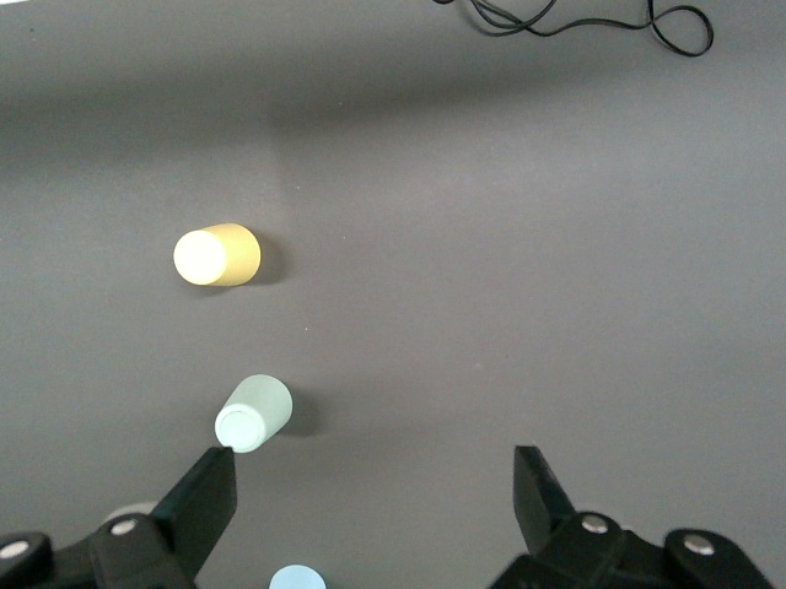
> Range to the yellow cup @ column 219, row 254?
489 millimetres
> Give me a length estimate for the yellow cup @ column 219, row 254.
101 millimetres
